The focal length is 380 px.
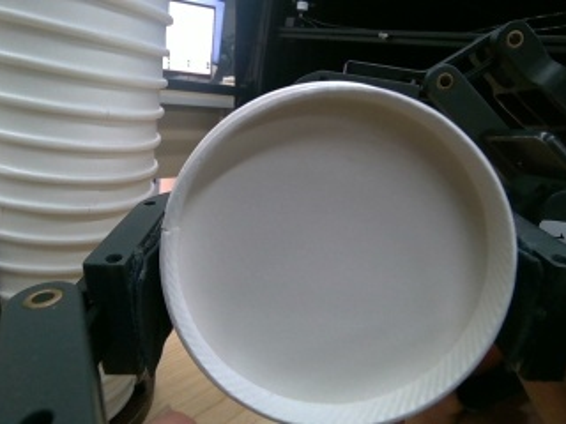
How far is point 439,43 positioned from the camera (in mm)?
1081

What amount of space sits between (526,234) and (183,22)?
217.0 cm

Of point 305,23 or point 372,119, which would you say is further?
point 305,23

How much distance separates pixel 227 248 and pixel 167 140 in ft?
5.96

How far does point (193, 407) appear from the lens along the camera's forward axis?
0.24m

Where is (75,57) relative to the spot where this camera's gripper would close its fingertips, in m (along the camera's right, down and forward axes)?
(-0.085, -0.064, 0.027)

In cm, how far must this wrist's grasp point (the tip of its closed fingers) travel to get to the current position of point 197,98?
175.7

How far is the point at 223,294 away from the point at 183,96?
1.76m

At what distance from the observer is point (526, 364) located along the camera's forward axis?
7.8cm

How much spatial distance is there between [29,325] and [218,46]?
2.22 metres

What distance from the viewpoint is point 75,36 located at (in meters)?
0.14

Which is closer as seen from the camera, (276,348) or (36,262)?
(276,348)

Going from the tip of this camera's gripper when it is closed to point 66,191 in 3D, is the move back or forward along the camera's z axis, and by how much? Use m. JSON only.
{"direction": "forward", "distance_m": 0.041}

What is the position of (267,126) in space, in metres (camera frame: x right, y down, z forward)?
(-0.003, -0.018, 0.080)

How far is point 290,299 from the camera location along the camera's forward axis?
0.277ft

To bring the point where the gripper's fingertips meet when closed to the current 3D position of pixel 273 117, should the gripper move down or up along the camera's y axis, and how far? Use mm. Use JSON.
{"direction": "up", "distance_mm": 26}

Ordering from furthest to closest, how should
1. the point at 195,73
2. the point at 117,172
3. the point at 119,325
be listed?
the point at 195,73
the point at 117,172
the point at 119,325

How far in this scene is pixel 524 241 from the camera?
82 millimetres

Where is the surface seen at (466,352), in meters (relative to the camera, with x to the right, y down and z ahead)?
(0.038, 0.029, 0.079)

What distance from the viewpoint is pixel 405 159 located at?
0.270ft

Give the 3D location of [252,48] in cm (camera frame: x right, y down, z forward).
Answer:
(-12.7, -66.7, 155.2)

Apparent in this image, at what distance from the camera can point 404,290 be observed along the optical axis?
0.09 metres

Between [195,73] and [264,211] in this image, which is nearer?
[264,211]

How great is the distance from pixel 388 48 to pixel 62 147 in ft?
4.13

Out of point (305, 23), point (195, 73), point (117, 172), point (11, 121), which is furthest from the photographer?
point (195, 73)

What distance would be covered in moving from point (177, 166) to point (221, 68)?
2.044 feet

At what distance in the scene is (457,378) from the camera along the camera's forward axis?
0.252ft
